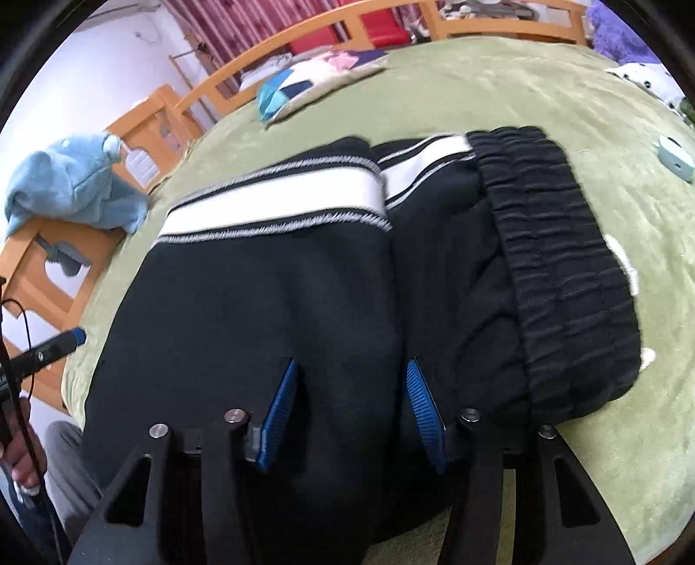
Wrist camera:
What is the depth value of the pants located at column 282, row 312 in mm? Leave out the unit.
125
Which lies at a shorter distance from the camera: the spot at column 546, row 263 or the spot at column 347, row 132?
spot at column 546, row 263
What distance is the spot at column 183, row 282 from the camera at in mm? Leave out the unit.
155
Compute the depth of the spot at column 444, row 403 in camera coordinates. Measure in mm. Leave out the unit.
83
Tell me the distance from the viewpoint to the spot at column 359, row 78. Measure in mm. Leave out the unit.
503
